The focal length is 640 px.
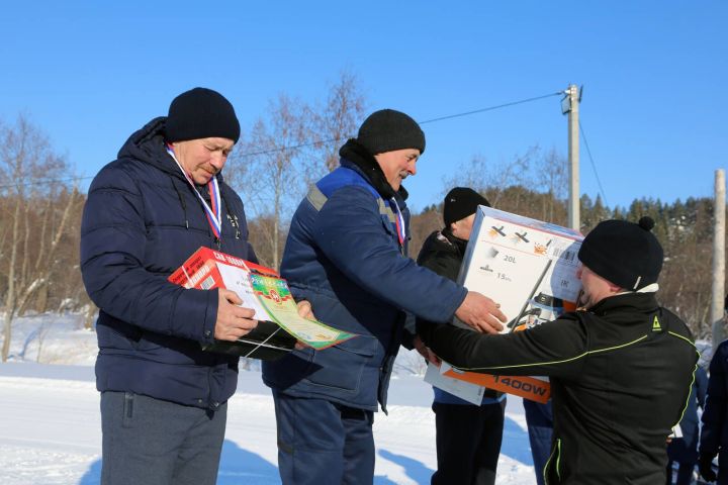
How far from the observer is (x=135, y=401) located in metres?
2.23

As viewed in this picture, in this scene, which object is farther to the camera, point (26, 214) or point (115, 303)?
point (26, 214)

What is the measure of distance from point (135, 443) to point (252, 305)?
64 centimetres

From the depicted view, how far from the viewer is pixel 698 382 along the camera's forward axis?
201 inches

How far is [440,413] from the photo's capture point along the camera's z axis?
3.73 m

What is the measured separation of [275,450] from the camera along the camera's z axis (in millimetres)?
6746

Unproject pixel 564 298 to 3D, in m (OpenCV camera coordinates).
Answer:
(0.81, 0.23, 2.58)

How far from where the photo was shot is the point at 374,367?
272cm

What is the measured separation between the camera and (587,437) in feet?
7.65

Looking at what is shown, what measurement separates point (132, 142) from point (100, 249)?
502 mm

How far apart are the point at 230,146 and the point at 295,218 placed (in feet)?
1.34

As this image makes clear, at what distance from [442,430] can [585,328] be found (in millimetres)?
1674

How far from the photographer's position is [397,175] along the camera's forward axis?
294cm

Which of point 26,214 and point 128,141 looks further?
point 26,214

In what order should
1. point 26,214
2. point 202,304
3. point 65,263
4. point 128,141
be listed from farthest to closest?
1. point 65,263
2. point 26,214
3. point 128,141
4. point 202,304

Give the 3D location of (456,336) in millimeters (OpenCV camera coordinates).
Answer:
(359, 367, 2477)

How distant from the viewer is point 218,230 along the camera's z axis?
252cm

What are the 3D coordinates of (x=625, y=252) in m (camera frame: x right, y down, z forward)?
(0.94, 0.03, 2.29)

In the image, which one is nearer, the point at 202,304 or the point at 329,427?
the point at 202,304

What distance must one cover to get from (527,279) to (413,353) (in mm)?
17897

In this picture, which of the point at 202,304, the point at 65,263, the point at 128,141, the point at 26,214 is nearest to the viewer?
the point at 202,304

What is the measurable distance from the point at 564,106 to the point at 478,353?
12.8 metres

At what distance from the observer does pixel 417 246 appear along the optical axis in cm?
3186
